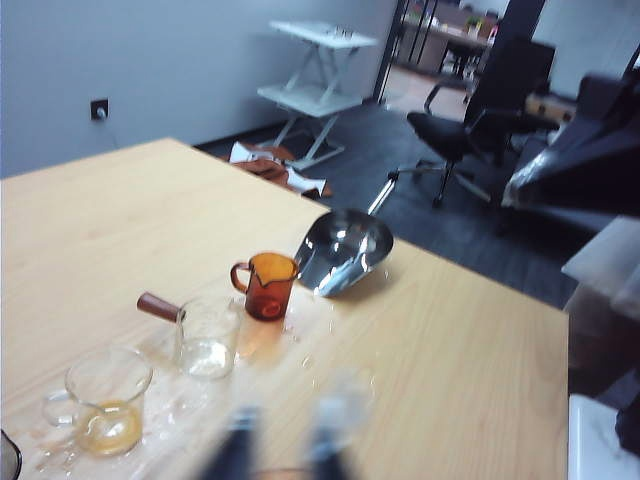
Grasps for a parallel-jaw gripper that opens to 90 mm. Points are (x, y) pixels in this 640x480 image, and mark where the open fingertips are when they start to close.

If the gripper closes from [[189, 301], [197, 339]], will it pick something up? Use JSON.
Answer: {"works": true}

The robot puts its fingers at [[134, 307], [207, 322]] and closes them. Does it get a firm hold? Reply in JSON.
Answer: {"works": true}

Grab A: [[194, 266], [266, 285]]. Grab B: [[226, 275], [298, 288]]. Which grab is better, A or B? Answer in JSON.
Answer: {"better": "B", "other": "finger_hits_object"}

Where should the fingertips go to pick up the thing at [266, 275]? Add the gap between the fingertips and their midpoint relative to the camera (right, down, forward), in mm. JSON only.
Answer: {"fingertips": [[226, 274], [298, 290]], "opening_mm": 87, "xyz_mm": [-78, 49, 536]}

